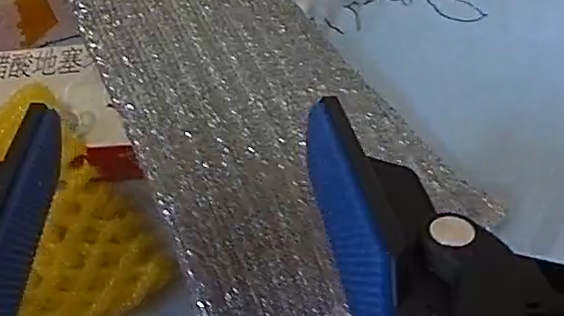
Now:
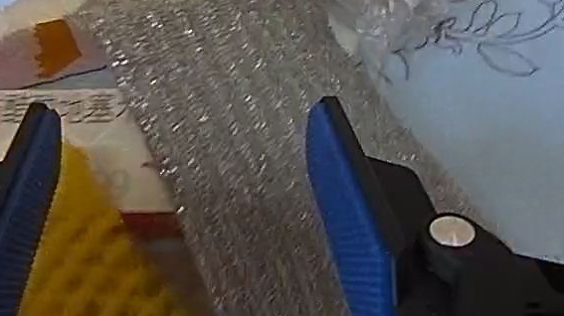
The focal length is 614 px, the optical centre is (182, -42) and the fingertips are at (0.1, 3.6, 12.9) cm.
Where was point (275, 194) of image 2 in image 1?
[223, 123]
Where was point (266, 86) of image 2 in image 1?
[211, 28]
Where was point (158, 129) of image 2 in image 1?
[112, 65]
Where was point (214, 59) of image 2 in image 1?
[164, 6]
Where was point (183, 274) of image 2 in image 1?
[145, 205]
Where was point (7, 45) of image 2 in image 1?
out of view
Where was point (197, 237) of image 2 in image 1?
[154, 167]
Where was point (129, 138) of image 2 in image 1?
[95, 84]
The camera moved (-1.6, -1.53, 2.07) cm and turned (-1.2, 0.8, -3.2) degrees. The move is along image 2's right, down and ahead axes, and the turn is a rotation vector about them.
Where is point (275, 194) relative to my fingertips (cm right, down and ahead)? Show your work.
In image 1: (223, 123)
Lens distortion: too large to triangulate
Depth by eye ≈ 13.1 cm
Right of the camera ≈ 2.1 cm
Down from the camera ≈ 5.4 cm
Offset = (right, down, depth) - fingertips = (2.1, 5.4, 13.1) - (0.1, 3.6, 12.9) = (2.0, 1.8, 0.2) cm
Would closing now pinch that exact spot? maybe
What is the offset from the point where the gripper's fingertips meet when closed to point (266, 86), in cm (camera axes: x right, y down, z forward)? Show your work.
In image 1: (211, 28)
Lens distortion: small
With the camera's turn undone = (211, 28) rotated by (1.2, -0.8, 3.2) degrees = (199, 16)
Parallax in y = 16 - 86 = -70 px
Pixels from centre = 16 - (-42) = 58 px
Depth = (focal length * move down - pixels from centre * move ahead) / parallax = (614 * (-1.53) - 58 * 2.07) / (-70) = (-939.42 - 120.06) / (-70) = -1059.48 / (-70) = 15.1 cm
Right of the camera = (x - centre x) * depth / focal length = (266 - 182) * 15.1 / 614 = 2.1 cm
Down from the camera = (y - centre y) * depth / focal length = (86 - (-42)) * 15.1 / 614 = 3.1 cm
Offset = (right, down, depth) - fingertips = (2.1, 3.1, 15.1) - (0.1, 3.6, 12.9) = (2.0, -0.5, 2.2) cm
Would closing now pinch that exact spot? no
